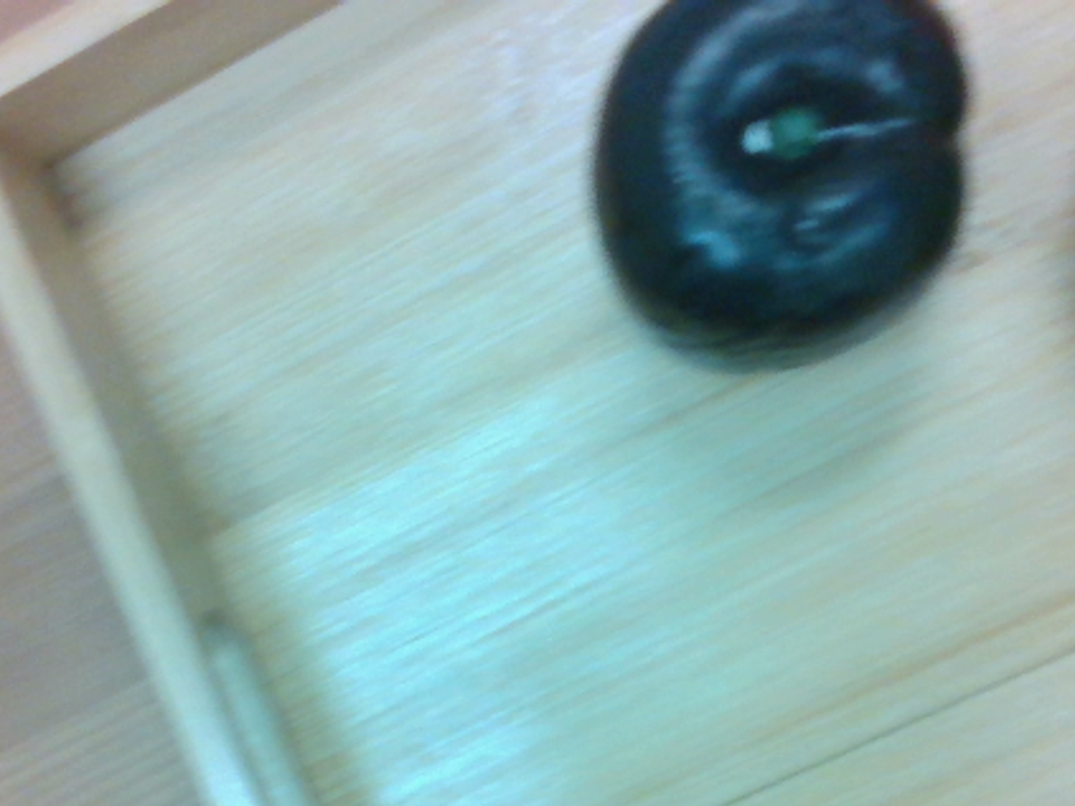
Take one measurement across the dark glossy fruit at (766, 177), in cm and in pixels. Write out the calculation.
Actual size ≈ 5.3 cm
Opposite edges: (595, 177), (961, 177)
Size in pixels = 961 − 595 = 366 px
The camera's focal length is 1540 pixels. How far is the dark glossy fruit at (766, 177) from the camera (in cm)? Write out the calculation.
Distance from the camera = focal length × actual size / size in pixels = 1540 × 5.3 / 366 = 22.3 cm
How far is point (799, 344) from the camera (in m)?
0.230
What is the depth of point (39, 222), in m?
0.270
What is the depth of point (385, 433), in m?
0.274
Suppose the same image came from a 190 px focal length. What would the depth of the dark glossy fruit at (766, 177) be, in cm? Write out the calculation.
Distance from the camera = focal length × actual size / size in pixels = 190 × 5.3 / 366 = 2.8 cm
